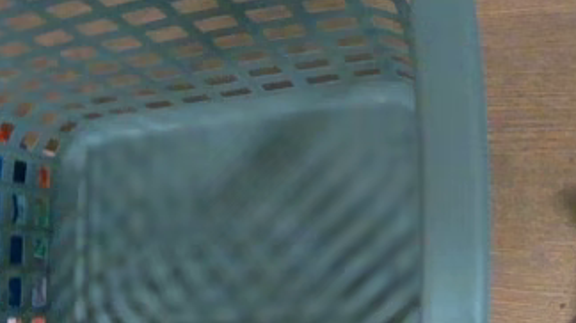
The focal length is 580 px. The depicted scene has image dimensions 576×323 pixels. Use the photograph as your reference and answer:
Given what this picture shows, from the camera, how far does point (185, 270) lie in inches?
18.86

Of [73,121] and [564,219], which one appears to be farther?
[73,121]

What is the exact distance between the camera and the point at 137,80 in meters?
0.46

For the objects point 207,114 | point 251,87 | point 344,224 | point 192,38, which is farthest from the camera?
point 207,114

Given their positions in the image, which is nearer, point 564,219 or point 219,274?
point 564,219

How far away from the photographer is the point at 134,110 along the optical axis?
1.657ft

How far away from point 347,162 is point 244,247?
10.7 centimetres

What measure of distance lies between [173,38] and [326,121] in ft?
0.42

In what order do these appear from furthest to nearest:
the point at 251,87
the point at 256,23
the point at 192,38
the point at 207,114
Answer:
the point at 207,114, the point at 251,87, the point at 192,38, the point at 256,23

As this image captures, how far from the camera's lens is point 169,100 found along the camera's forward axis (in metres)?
0.49

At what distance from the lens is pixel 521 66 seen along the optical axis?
1.396 feet

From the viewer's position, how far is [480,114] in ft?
0.51

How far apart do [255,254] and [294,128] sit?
105 millimetres

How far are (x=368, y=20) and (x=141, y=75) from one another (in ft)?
0.61

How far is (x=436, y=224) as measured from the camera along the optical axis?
5.92 inches

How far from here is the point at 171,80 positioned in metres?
0.46

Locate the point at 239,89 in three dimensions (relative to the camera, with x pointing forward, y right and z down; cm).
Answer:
(46.7, -3.8, -5.6)

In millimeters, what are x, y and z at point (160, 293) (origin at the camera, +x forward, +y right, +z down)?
(485, -107, 113)

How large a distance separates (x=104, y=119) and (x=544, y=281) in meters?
0.38

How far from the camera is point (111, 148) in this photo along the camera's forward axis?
0.53 meters

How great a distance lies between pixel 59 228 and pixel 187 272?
139 mm

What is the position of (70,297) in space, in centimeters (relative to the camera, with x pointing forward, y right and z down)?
(51.8, -19.6, 12.3)

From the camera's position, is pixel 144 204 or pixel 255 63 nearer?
pixel 255 63
